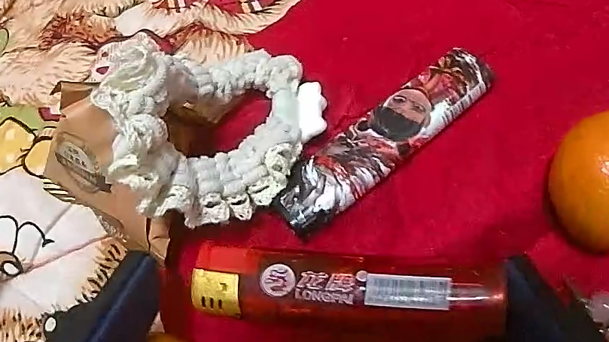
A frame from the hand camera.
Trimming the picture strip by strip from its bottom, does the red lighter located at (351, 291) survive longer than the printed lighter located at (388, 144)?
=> no
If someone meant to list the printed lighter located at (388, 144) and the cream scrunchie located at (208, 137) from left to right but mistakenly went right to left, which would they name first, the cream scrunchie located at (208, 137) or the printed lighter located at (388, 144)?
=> the printed lighter
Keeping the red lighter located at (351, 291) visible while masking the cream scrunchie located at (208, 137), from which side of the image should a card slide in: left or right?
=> left
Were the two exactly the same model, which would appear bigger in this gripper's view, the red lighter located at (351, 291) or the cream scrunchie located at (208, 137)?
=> the red lighter
